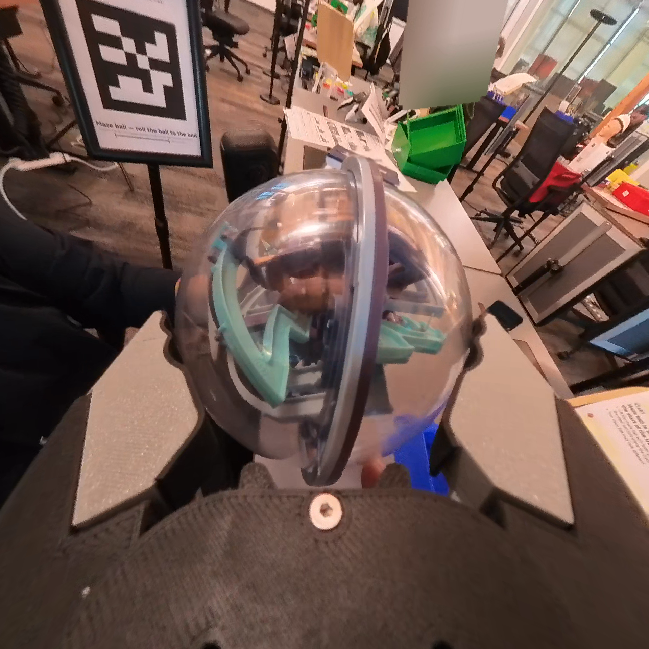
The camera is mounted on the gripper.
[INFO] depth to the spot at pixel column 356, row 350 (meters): 0.08
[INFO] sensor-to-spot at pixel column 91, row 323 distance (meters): 0.40
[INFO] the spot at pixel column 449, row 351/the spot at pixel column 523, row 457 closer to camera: spot at pixel column 523, row 457
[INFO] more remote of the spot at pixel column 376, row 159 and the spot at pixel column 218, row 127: spot at pixel column 218, row 127
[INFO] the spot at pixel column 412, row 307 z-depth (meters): 0.11
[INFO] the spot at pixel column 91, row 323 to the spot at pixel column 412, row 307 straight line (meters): 0.48
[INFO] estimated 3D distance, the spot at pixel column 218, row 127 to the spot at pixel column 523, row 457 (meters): 3.28
